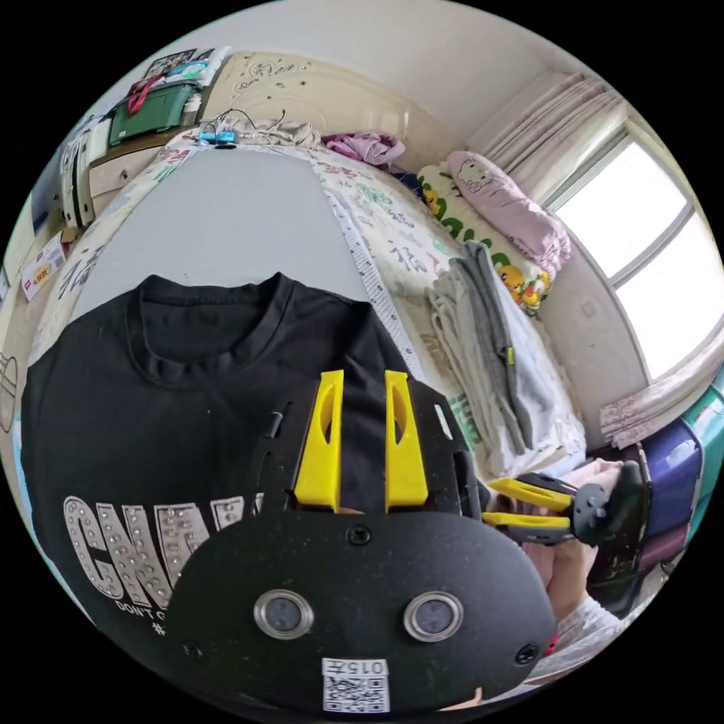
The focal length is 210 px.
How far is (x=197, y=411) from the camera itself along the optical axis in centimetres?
14.2

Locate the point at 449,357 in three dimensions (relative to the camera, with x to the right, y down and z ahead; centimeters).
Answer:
(14.6, -1.9, 34.9)

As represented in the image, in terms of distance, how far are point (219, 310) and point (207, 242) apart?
141 millimetres

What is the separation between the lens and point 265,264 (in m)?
0.25

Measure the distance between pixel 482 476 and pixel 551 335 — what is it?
4.351 feet

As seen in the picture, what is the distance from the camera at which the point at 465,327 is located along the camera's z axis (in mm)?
342

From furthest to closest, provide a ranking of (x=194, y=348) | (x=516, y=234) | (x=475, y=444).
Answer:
1. (x=516, y=234)
2. (x=475, y=444)
3. (x=194, y=348)

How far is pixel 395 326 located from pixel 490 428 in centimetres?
22.4

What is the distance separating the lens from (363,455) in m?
0.19

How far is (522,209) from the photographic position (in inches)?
22.85

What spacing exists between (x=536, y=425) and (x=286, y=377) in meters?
0.41

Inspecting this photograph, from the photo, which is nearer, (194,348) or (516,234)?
(194,348)

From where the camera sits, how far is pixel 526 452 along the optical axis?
0.29 meters

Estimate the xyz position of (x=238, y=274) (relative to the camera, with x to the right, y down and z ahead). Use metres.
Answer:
(-0.159, -0.119, 0.224)

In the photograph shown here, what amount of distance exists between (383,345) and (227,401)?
184 mm

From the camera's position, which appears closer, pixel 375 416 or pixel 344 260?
pixel 375 416

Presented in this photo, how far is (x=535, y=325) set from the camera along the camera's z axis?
945 millimetres

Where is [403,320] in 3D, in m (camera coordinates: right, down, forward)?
(0.063, -0.078, 0.337)

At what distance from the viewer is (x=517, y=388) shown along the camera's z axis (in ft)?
0.97

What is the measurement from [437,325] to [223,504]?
0.39m

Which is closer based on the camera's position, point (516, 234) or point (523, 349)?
point (523, 349)

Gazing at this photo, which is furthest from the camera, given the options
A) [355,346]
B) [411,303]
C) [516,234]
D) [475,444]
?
[516,234]

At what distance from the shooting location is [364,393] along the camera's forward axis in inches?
8.57
